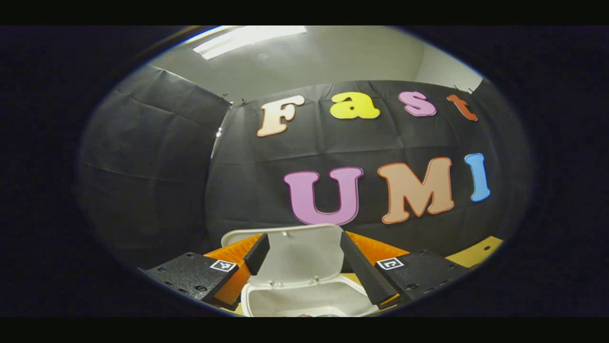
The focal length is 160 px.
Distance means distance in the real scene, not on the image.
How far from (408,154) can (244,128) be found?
0.816 m

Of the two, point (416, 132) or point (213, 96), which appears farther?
point (213, 96)

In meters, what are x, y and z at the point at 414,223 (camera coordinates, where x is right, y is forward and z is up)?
(0.430, 0.439, -0.224)

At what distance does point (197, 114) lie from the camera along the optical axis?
0.615 meters

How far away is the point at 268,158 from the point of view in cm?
67.5

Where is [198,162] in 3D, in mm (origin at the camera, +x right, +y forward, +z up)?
(-549, 640, 61)

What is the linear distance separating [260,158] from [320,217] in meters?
0.403

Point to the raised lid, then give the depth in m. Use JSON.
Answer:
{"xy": [302, 252], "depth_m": 0.204}

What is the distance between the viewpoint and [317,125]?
0.635 m

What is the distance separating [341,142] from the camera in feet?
1.892

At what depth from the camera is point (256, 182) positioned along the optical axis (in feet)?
2.210

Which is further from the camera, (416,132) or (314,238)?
(416,132)

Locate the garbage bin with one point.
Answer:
(304, 297)

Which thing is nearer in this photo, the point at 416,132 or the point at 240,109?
the point at 416,132

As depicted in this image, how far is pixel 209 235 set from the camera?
2.089 ft

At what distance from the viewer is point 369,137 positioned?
1.782 ft

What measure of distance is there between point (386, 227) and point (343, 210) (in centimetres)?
19.3

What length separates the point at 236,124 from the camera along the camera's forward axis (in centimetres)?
78.6

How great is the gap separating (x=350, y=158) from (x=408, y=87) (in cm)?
62.3
